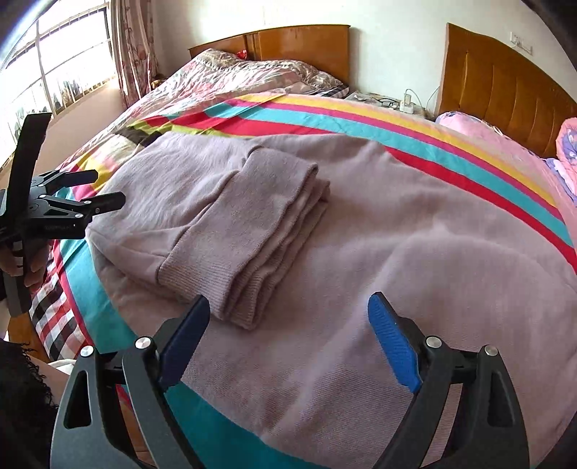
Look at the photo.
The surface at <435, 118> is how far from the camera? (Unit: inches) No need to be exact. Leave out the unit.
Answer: 38
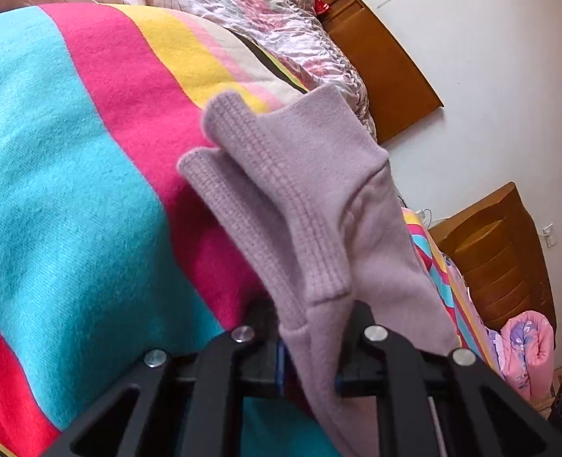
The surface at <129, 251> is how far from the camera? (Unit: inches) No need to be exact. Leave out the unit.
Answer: 3
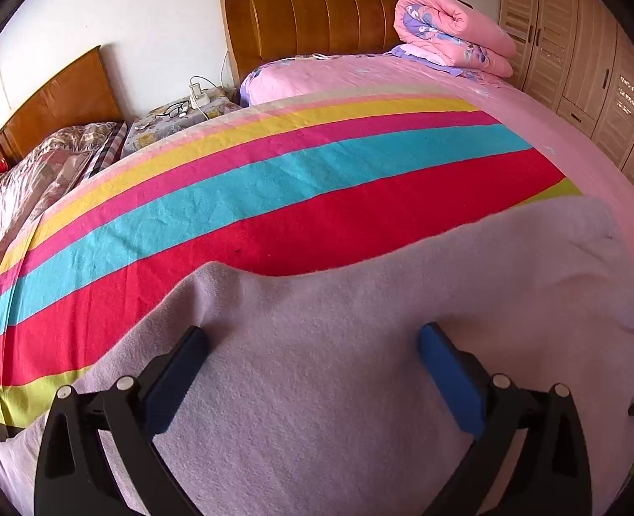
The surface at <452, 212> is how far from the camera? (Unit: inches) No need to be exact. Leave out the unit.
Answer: 7
